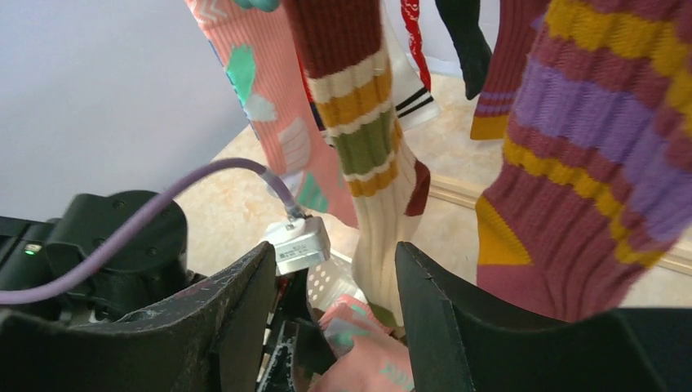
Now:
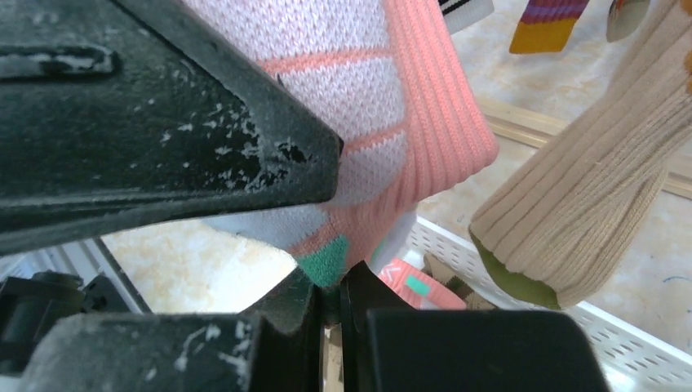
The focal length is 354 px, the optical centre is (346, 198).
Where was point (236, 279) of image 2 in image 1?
hidden
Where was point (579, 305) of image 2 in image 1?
hidden
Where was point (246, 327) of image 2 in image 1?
on the gripper
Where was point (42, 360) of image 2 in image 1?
on the gripper
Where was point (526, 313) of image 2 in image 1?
on the gripper
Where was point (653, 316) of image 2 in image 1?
hidden
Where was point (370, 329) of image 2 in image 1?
on the gripper
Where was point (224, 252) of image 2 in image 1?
hidden
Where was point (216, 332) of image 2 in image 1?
on the gripper
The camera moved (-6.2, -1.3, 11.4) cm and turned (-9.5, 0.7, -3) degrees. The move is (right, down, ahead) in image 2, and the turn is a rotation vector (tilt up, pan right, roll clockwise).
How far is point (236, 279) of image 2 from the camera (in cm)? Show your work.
Match in image 1: hidden, so can't triangulate
Estimated depth: about 42.5 cm
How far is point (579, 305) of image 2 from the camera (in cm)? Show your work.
Match in image 1: hidden, so can't triangulate
Estimated depth: about 24.4 cm
